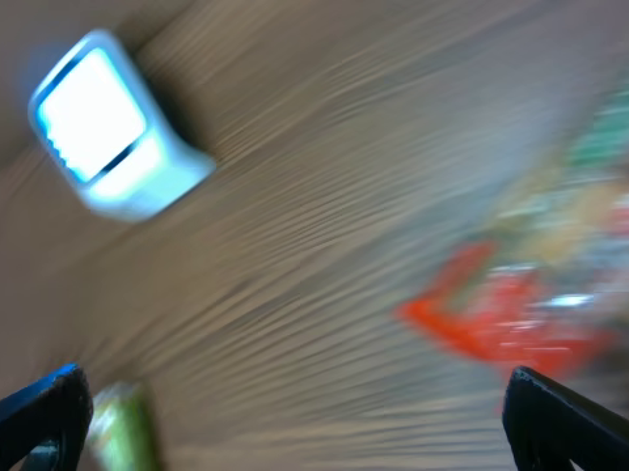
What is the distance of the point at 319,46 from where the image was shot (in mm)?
324

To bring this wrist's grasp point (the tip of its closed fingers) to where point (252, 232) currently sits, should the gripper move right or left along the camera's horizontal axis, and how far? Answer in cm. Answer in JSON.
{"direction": "left", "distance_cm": 4.7}

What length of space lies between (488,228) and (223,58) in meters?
0.26

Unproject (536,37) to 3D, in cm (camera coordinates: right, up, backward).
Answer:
(13.4, 12.0, -25.9)

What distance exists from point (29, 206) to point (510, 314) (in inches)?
20.85

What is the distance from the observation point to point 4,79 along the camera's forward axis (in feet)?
1.34

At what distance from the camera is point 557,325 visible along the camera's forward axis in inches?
8.54

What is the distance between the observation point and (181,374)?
381 mm

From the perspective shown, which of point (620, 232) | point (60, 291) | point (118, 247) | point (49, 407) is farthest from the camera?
point (60, 291)

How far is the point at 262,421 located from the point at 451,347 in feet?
0.54

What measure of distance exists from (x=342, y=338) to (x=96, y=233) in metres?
0.29

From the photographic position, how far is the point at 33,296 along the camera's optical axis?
1.609 ft

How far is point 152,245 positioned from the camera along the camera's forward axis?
0.40 metres

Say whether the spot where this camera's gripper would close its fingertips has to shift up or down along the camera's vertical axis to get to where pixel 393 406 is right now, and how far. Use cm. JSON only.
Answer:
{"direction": "down", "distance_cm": 8.3}

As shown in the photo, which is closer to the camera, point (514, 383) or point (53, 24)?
point (514, 383)

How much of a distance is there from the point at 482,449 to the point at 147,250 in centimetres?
32.1

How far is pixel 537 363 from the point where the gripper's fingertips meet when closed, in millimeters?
177

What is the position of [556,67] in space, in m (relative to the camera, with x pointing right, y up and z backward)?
(0.142, 0.099, -0.254)

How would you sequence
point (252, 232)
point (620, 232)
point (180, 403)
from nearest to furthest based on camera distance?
point (620, 232) → point (252, 232) → point (180, 403)

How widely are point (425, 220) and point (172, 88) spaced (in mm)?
266

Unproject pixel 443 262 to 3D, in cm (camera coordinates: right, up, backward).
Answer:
(8.4, -1.8, -28.1)

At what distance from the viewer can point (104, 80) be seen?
0.31 metres

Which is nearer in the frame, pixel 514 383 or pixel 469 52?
pixel 514 383

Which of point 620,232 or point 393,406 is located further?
point 393,406

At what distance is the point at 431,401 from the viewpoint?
0.925ft

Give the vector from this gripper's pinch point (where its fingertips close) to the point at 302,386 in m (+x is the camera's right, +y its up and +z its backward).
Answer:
(-0.005, -0.081, -0.231)

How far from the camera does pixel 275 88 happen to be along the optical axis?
34.1 cm
